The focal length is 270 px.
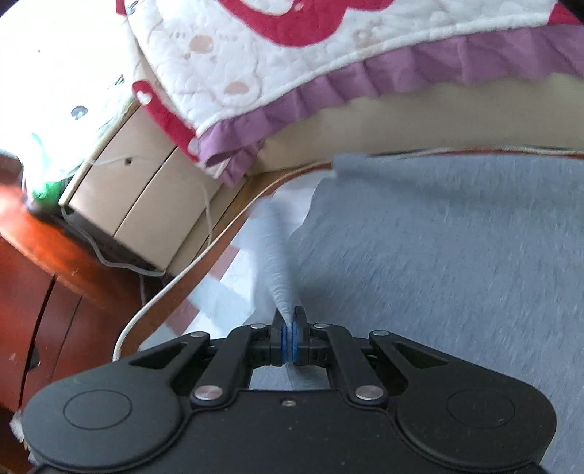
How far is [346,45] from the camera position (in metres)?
0.183

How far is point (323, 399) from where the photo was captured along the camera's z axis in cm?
5.6

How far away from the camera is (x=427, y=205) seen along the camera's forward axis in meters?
0.224

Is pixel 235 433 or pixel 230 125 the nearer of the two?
pixel 235 433

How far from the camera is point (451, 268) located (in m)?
0.185

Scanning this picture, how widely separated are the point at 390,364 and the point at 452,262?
15.5 centimetres

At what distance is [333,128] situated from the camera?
30.6 cm

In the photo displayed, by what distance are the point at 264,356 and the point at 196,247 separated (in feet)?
1.911

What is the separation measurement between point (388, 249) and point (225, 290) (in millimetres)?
275

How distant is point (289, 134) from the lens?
0.365 m

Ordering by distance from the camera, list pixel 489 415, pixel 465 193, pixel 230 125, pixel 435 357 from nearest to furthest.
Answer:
pixel 489 415 < pixel 435 357 < pixel 465 193 < pixel 230 125

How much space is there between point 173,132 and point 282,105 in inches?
12.14

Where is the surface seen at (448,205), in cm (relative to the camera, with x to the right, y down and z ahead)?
(14.0, -4.2, 20.7)

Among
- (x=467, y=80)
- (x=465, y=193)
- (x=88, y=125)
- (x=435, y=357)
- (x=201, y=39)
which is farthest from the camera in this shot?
(x=88, y=125)

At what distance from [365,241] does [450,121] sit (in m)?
0.148

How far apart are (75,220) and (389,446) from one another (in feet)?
2.561

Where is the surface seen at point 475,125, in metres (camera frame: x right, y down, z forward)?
(0.170, -0.116, 0.185)

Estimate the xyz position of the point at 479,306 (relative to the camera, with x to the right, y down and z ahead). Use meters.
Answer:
(0.132, 0.037, 0.153)

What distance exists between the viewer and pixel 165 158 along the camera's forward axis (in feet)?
1.847

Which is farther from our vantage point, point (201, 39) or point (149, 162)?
point (149, 162)

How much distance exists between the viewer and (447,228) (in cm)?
20.2

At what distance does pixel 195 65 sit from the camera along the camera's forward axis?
28.6 centimetres
